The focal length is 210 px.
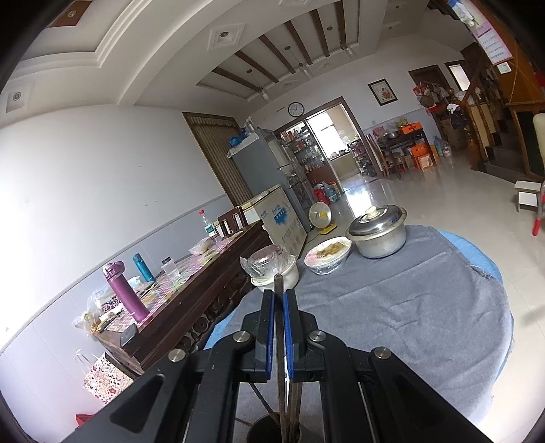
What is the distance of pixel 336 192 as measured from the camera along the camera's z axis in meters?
4.391

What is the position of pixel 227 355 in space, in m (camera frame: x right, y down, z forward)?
(-0.018, 0.043, 0.068)

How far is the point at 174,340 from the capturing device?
1.823ft

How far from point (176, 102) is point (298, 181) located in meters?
2.456

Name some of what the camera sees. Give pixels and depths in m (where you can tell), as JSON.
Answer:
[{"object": "lidded metal pot", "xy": [378, 232], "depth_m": 0.562}, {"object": "dark holder", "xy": [273, 428]}]

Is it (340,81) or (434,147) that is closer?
(434,147)

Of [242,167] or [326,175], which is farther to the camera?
[326,175]

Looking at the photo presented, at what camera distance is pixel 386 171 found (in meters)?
3.950

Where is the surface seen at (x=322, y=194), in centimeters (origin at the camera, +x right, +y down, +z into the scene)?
(97.7, -97.8, 431.0)

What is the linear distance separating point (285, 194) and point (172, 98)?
2.218m

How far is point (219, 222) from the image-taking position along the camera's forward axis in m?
1.866

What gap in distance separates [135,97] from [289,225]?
250.4 cm

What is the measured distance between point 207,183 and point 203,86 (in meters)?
1.510

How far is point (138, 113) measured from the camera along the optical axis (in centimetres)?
174.4

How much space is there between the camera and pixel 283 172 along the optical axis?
309.5 cm

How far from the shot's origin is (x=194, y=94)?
2.347 metres

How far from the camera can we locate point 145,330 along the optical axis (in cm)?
48.3

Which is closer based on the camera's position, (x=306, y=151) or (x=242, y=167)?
(x=242, y=167)
